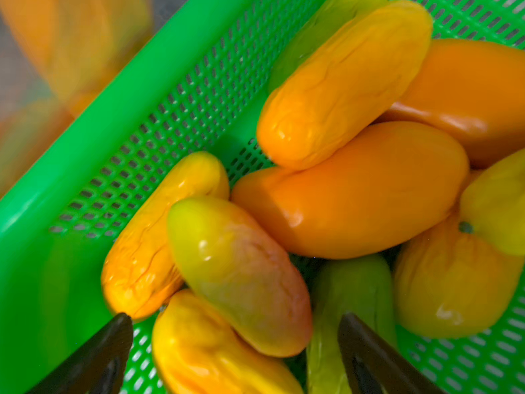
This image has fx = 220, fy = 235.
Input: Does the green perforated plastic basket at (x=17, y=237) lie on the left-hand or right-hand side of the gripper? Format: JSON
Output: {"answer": "left"}
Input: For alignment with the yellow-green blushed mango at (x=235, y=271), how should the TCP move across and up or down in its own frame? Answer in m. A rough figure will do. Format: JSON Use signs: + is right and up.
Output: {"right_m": 0.00, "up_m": 0.01}
